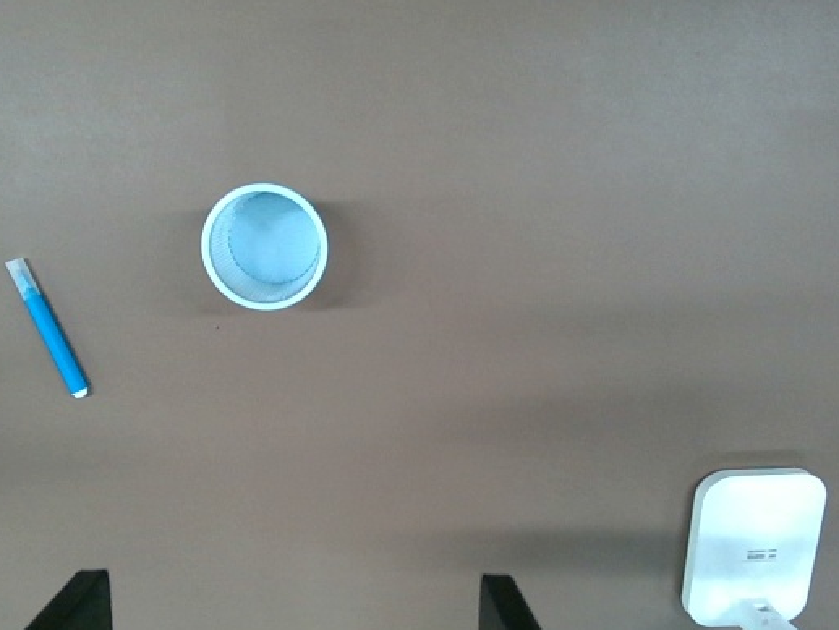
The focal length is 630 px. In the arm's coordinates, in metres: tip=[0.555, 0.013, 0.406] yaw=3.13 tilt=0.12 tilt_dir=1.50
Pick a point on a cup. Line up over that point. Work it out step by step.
Cup: pixel (266, 246)
Going straight down, the gripper lands at: (330, 321)
Error right in the image: about -0.054 m
Error up in the image: about 0.065 m
Image right, in the arm's axes = (cos(yaw), sin(yaw)) = (cos(3.13), sin(3.13)) = (-1.000, 0.012)
Image up, in the arm's axes = (-sin(yaw), cos(yaw)) = (-0.012, -1.000)
Move = error right * image right + error up * image up = -0.054 * (-1.000, 0.012) + 0.065 * (-0.012, -1.000) = (0.053, -0.066) m
Target = tip + move = (0.555, 0.013) + (0.053, -0.066) = (0.608, -0.053) m
Distance to move = sqrt(0.053^2 + (-0.066)^2) = 0.085 m
Lined up before moving (within 0.02 m)? 0.085 >= 0.02, so no
